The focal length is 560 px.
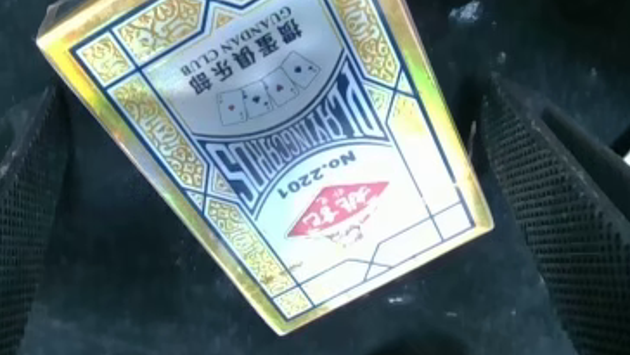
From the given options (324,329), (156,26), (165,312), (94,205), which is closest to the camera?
(156,26)

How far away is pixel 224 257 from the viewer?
0.417 ft

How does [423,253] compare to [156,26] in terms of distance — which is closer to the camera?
[156,26]

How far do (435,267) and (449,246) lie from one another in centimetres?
3.1

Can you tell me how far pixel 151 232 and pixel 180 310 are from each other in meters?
0.029

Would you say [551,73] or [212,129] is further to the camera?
[551,73]

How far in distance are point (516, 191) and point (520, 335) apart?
10.3 centimetres

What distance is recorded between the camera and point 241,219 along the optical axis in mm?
122

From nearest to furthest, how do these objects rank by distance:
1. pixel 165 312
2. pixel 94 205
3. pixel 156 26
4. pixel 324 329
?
pixel 156 26, pixel 94 205, pixel 165 312, pixel 324 329

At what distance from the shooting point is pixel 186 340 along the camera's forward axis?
163 millimetres

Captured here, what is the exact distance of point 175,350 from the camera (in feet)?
0.540

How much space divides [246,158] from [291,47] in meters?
0.025

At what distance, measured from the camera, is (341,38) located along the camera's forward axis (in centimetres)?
10.3

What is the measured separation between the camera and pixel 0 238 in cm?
8.4

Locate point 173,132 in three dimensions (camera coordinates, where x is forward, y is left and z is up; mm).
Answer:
(106, 27, 9)

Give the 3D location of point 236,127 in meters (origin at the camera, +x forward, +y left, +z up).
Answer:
(0.109, 0.016, 0.010)

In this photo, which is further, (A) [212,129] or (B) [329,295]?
(B) [329,295]

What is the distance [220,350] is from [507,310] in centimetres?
9.1

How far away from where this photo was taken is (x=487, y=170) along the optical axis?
15.6 centimetres

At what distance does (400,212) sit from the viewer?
0.434 ft

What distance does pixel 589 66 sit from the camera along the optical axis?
146 millimetres

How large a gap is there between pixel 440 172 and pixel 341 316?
65 mm

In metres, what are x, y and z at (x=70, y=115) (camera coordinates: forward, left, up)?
(0.116, 0.054, 0.013)
